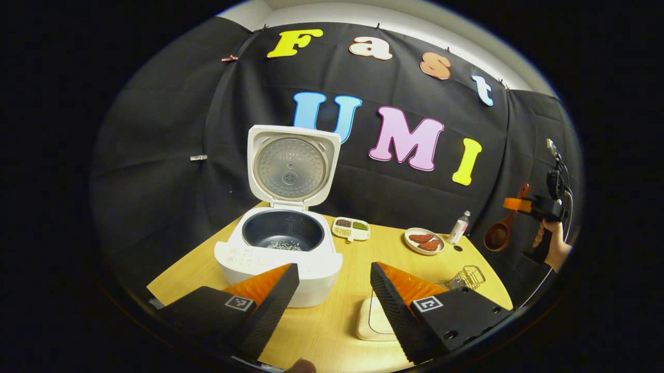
Question: Taking 10 centimetres as the threshold, is the open white plastic rice cooker seen at 280,254 beyond it from the camera?
Answer: yes

Question: Which one is more in the foreground, point 338,302 or the round white plate seen at 424,241?
Answer: point 338,302

Question: Estimate depth: the small white divided dish seen at 351,229. Say it as you would aloud.
Answer: sixty-seven centimetres

Question: Can you tell how far point 254,102 is from the camera? Say it as you would aloud.
Answer: sixty-eight centimetres

Question: Range to point 414,250? Say it as you would aloud.
Answer: fifty-seven centimetres

Question: Between point 249,194 and point 257,168, which is at greater depth?
Answer: point 249,194

Question: How far back from the lens is point 269,247? Say it as you would aloud.
Answer: forty-two centimetres

